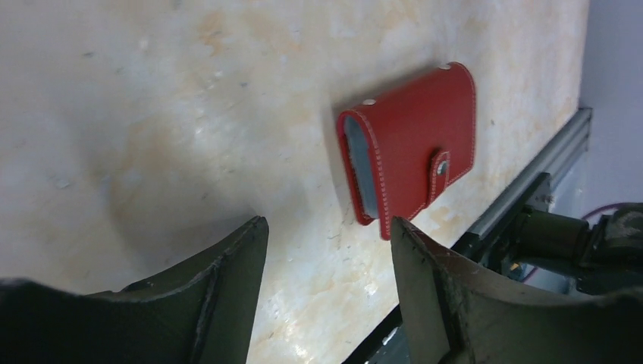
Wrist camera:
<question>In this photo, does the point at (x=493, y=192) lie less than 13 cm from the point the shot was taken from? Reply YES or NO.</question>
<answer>NO</answer>
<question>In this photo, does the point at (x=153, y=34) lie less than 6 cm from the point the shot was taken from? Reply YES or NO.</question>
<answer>NO</answer>
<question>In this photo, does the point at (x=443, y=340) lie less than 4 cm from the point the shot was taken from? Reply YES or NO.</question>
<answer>NO</answer>
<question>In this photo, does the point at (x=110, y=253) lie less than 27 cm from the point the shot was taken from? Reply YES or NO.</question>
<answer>YES</answer>
